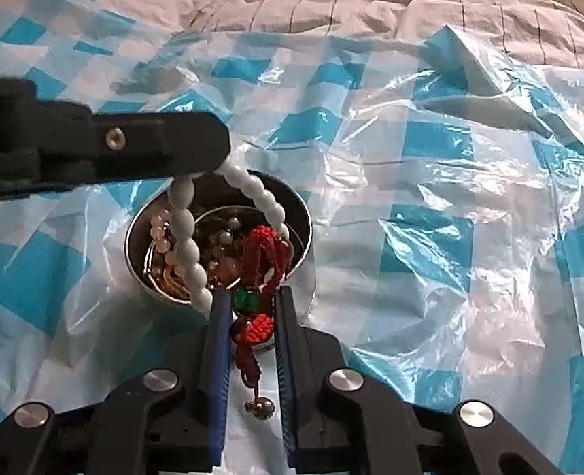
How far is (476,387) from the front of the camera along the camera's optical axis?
173mm

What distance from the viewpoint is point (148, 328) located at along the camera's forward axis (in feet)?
0.726

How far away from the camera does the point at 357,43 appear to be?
1.466 feet

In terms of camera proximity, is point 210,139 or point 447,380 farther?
point 447,380

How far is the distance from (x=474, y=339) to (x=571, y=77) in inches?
13.83

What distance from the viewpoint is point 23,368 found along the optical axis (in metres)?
0.196

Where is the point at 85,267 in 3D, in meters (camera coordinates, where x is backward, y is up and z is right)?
(-0.229, -0.020, -0.123)

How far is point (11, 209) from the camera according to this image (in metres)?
0.286

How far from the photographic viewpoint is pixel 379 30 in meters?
0.488

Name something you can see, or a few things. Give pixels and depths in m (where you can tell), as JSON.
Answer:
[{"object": "white bead bracelet", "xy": [192, 250]}, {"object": "metal tin", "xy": [306, 233], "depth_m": 0.205}]

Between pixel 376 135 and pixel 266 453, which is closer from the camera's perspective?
pixel 266 453

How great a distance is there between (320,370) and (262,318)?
0.044 metres

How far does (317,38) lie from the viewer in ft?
1.535

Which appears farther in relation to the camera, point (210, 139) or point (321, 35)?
point (321, 35)

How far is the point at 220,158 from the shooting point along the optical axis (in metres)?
0.126

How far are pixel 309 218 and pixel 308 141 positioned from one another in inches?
5.17

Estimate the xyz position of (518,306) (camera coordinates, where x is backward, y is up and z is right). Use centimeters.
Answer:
(-20.0, -3.9, 12.2)

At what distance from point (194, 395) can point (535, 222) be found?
24.3cm
